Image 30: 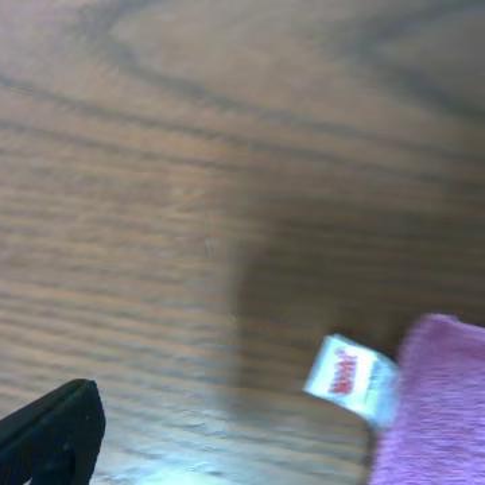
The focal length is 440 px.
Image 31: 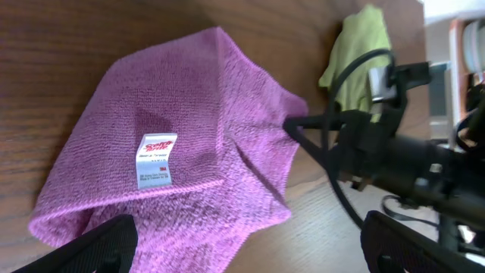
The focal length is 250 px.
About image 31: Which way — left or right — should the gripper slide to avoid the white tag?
right

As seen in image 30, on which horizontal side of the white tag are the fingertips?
left

